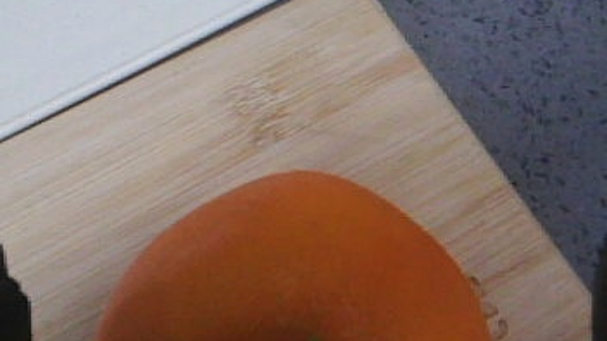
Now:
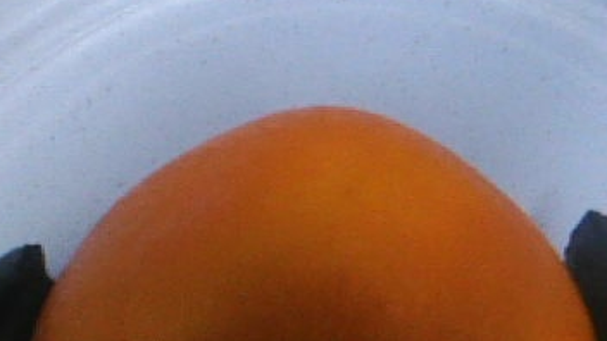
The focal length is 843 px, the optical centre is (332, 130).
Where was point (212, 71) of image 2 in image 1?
out of view
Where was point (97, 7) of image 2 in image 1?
out of view
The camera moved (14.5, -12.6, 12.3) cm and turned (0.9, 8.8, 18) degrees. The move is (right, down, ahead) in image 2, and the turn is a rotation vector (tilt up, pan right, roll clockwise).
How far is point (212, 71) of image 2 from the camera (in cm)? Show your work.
In image 1: out of view, so can't triangulate
Estimated depth ≈ 16.9 cm
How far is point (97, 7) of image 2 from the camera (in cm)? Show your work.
In image 1: out of view, so can't triangulate
Estimated depth ≈ 16.9 cm
